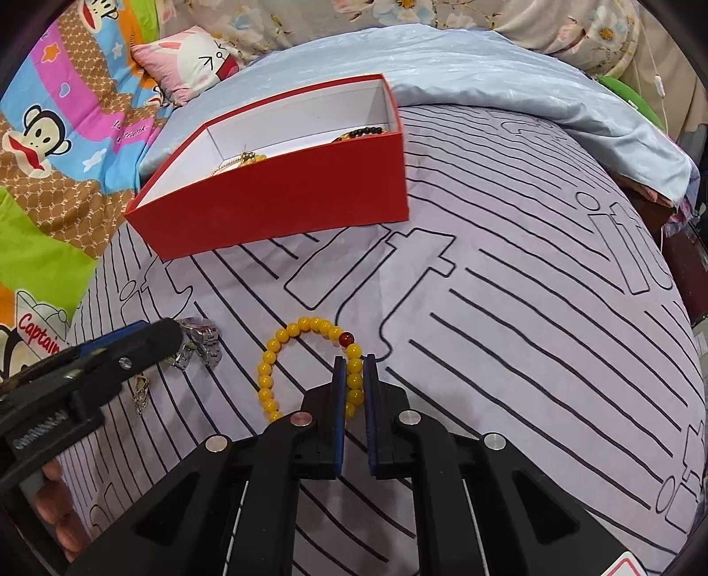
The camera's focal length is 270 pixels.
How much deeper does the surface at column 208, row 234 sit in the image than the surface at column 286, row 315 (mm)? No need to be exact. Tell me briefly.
28 millimetres farther.
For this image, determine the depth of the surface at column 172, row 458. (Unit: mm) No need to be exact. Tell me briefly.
Depth: 122 millimetres.
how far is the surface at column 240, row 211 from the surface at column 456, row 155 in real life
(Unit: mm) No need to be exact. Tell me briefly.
About 188 millimetres, straight-line.
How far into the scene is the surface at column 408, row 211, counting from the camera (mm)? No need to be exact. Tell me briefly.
About 173 millimetres.
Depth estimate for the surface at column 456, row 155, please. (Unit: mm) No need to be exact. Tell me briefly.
Approximately 212 millimetres.
